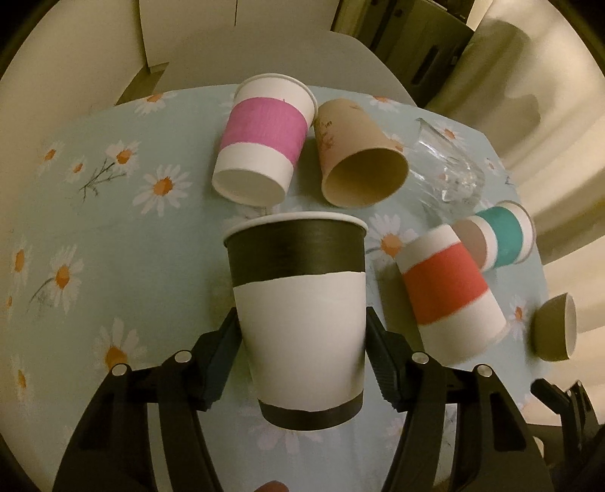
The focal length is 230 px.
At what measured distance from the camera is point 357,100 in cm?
25.6

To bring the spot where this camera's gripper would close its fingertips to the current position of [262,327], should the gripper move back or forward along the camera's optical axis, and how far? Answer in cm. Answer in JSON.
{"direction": "back", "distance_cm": 4.2}

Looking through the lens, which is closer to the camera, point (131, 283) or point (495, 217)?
point (131, 283)

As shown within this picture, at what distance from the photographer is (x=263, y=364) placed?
9.1 centimetres

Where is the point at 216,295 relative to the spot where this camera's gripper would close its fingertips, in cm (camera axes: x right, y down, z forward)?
(-6.1, -0.6, 2.2)

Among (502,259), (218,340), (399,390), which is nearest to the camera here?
(399,390)

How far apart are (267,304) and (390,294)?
0.407 ft

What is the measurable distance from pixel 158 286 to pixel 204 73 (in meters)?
0.38

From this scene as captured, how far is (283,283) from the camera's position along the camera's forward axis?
0.09m

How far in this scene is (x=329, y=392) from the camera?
84 mm

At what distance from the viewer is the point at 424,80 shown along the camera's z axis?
26.75 inches

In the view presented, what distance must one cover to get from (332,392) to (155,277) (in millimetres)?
142

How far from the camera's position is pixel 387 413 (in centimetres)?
14.4

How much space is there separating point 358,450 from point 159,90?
0.54 m

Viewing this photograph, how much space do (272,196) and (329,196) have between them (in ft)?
0.15

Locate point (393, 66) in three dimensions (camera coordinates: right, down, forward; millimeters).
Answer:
(353, -744, 653)

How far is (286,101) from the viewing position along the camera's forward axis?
14.3cm

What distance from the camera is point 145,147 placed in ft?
0.59

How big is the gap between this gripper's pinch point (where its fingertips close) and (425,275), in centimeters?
8.6

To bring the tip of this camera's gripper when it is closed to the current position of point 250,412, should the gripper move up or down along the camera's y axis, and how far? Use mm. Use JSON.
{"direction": "down", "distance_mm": 74}

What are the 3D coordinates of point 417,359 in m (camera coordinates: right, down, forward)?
(0.043, 0.040, 0.075)

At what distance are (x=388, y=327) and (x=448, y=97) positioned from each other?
1.01m

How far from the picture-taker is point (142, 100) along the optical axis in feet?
0.65

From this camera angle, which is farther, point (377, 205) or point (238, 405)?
point (377, 205)

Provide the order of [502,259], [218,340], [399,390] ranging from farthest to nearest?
[502,259] > [218,340] > [399,390]

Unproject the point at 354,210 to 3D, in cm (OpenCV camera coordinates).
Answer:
(4.3, -3.7, 19.7)

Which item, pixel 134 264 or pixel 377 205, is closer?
pixel 134 264
